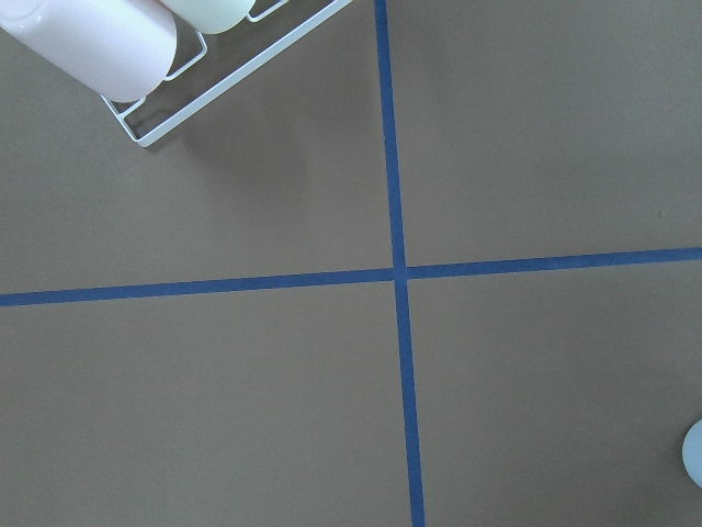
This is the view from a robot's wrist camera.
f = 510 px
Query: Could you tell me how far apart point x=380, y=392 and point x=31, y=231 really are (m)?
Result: I get 0.317 m.
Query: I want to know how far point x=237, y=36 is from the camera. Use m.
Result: Point x=237, y=36 sits about 0.426 m away.
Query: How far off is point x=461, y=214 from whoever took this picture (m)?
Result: Depth: 0.404 m.
